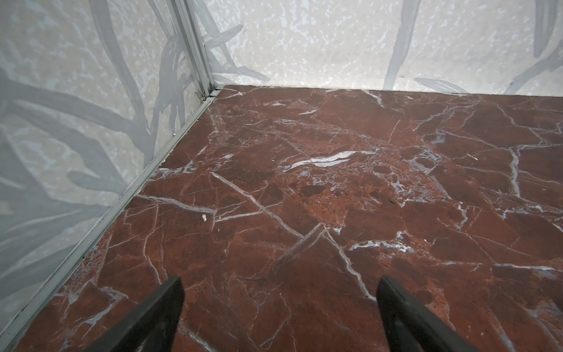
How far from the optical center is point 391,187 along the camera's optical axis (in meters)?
0.221

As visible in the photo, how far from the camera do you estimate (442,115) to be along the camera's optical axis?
0.987 ft

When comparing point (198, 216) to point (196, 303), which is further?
point (198, 216)

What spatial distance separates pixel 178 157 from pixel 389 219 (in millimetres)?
273

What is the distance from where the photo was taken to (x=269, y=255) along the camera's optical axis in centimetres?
18.1

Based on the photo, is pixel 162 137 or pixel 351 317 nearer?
pixel 351 317

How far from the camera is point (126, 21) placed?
287 millimetres

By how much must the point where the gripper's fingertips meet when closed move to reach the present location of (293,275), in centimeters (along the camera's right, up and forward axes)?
(1.2, -2.9, 7.5)

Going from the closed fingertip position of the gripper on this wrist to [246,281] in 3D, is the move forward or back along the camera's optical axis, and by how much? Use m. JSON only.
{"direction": "forward", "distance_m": 0.075}

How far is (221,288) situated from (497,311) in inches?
8.24

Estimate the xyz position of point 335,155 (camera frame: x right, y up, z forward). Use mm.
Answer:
(73, 24, 260)

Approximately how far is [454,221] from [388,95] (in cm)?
23.4

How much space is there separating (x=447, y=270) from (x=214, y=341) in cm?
19.2

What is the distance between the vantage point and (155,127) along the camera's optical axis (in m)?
0.356

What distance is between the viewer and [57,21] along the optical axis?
0.710ft

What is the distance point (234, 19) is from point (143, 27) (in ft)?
0.502

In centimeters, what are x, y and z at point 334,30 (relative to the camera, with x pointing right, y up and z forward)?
(9.6, 24.2, 35.2)

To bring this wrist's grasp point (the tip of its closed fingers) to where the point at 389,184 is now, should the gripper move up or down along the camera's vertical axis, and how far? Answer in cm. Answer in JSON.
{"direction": "up", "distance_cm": 4.1}

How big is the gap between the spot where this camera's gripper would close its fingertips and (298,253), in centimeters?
9.0

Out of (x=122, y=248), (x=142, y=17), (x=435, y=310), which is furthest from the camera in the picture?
(x=142, y=17)

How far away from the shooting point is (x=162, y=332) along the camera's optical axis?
8.1 cm

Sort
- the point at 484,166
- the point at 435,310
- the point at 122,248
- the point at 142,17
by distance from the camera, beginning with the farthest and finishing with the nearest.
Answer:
the point at 142,17 > the point at 484,166 > the point at 122,248 > the point at 435,310

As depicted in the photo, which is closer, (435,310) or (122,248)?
(435,310)

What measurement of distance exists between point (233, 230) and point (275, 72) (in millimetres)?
343

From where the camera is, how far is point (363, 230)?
0.626 ft

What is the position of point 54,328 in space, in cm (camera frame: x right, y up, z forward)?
(-17.8, -11.3, 15.5)

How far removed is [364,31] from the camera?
34.4 centimetres
